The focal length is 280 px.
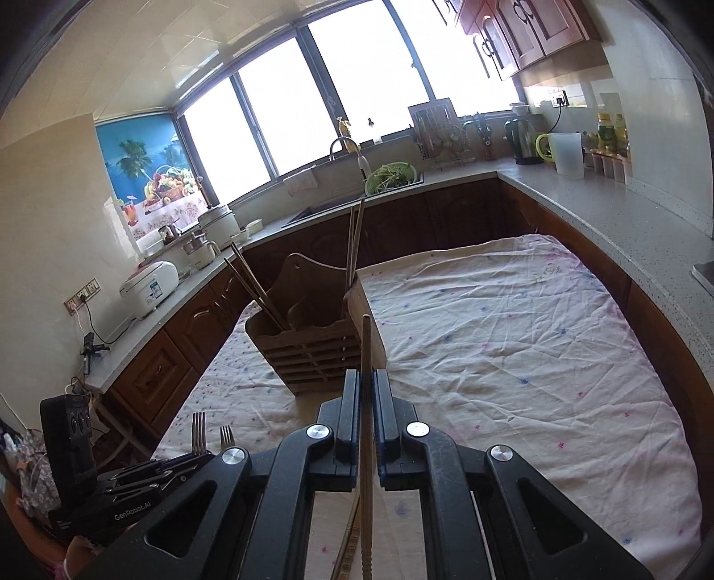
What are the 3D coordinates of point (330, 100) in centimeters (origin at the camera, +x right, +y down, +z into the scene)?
(-23.3, -145.9, 153.6)

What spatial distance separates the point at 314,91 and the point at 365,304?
1.99 metres

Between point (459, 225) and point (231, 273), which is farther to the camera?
point (231, 273)

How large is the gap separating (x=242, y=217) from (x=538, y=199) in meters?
2.09

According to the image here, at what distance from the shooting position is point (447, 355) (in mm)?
356

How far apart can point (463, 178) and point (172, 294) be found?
1.56m

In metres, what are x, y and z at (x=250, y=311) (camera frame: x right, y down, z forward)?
(-0.309, 0.015, 0.713)

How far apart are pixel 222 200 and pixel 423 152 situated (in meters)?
1.80

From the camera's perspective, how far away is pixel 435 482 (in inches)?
2.27

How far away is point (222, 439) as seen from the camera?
345 millimetres

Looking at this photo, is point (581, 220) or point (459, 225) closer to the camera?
point (581, 220)

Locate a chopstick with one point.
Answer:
(366, 357)

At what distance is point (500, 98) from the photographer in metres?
1.28

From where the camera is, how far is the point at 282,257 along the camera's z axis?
1.49 metres

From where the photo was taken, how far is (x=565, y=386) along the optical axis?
0.24m

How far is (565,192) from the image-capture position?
56.8 cm

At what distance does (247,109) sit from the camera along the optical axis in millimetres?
1638

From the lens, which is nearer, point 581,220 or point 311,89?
point 581,220
